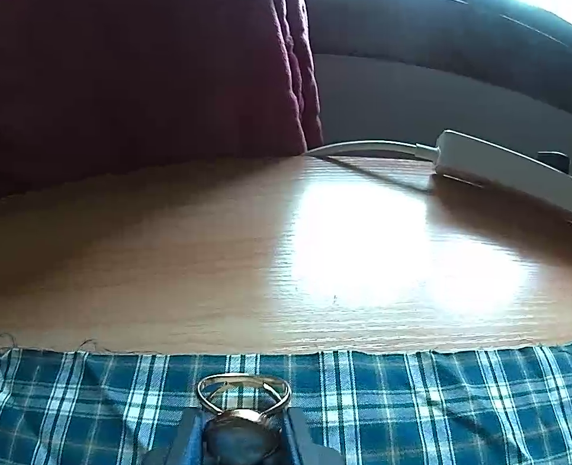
| camera depth of the spot at (487, 207) | 249 millimeters |
| depth reading for the spot at (360, 309) | 164 millimeters |
| the spot at (3, 298)–the spot at (473, 353) distance | 255 millimeters |
| closest between the spot at (473, 353) and the spot at (3, 298) | The spot at (473, 353) |
